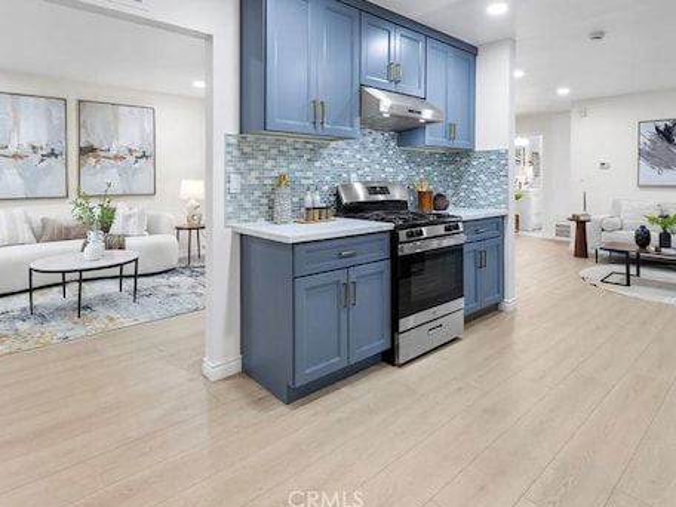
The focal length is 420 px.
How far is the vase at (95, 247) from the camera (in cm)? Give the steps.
Edges: (93, 230), (93, 260)
Actual span ≈ 29.7 cm
Apparent span = 260 - 230 = 30 px
Distance from the camera = focal length × actual span / apparent span = 420 × 29.7 / 30 = 415.8 cm
